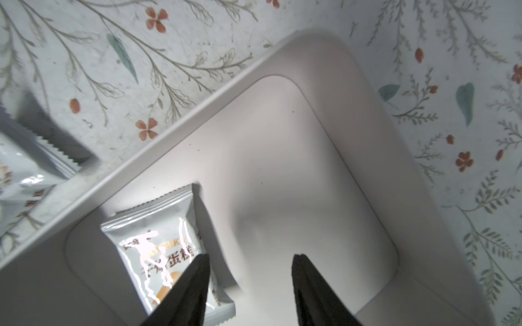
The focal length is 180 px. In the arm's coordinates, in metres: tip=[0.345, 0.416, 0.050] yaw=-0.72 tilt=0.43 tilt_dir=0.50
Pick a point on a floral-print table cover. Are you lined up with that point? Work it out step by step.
Floral-print table cover: pixel (117, 65)
Spot straight below the gripper: (246, 232)
Error right in the image ≈ -0.080 m
Error up in the image ≈ 0.102 m
Image right, in the arm's axes = (cos(yaw), sin(yaw)) = (cos(-0.72), sin(-0.72)) = (0.752, -0.659)
Image up, in the arm's axes = (-sin(yaw), cos(yaw)) = (0.659, 0.752)
Move = error right * image right + error up * image up = -0.080 * (0.752, -0.659) + 0.102 * (0.659, 0.752) = (0.007, 0.129) m
New position = tip + move = (0.345, 0.416) + (0.007, 0.129) = (0.352, 0.545) m
Distance to move = sqrt(0.007^2 + 0.129^2) = 0.129 m
Lined up (within 0.02 m)? 0.129 >= 0.02, so no
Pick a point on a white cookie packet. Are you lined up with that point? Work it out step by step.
White cookie packet: pixel (153, 233)
Spot straight below the gripper: (246, 232)
Error right in the image ≈ -0.058 m
Error up in the image ≈ 0.008 m
Image right, in the arm's axes = (cos(yaw), sin(yaw)) = (cos(-0.72), sin(-0.72)) = (0.752, -0.659)
Image up, in the arm's axes = (-sin(yaw), cos(yaw)) = (0.659, 0.752)
Move = error right * image right + error up * image up = -0.058 * (0.752, -0.659) + 0.008 * (0.659, 0.752) = (-0.038, 0.044) m
New position = tip + move = (0.345, 0.416) + (-0.038, 0.044) = (0.307, 0.460) m
Distance to move = sqrt((-0.038)^2 + 0.044^2) = 0.058 m
Lined up (within 0.02 m)? 0.058 >= 0.02, so no
